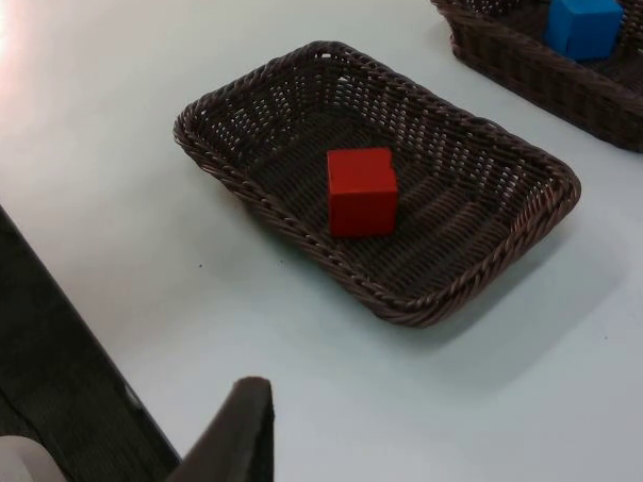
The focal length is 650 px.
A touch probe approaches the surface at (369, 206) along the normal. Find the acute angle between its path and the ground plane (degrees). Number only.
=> 2
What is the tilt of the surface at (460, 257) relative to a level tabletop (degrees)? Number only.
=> 1
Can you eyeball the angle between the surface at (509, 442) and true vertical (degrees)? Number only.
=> 90
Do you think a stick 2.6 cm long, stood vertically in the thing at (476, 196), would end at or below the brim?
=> Yes
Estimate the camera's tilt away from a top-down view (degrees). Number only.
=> 42
